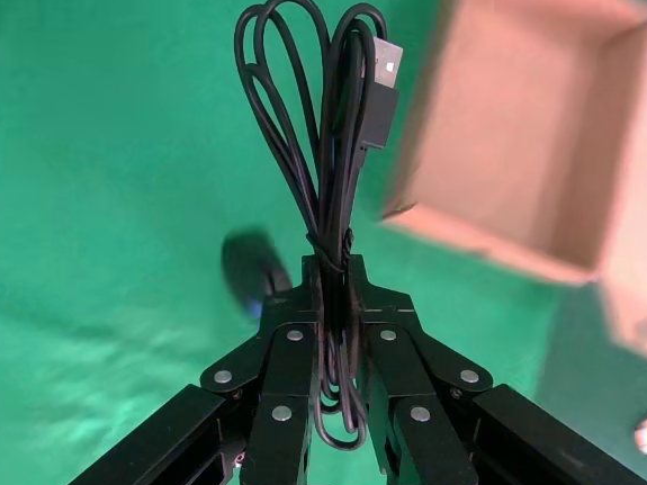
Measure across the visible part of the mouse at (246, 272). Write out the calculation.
True size ≈ 4.6 cm
Opposite edges: (224, 283), (280, 257)
Size in the image = √((280 − 224)² + (283 − 257)²) = 62 px
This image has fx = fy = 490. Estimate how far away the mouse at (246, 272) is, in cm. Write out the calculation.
Depth = focal length × true size / size in the image = 490 × 4.6 / 62 = 36.4 cm
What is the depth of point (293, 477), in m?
0.075
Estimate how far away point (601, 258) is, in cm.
38.4
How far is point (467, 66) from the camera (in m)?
0.405
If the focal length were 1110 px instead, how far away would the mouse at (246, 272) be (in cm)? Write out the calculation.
Depth = focal length × true size / size in the image = 1110 × 4.6 / 62 = 82.4 cm
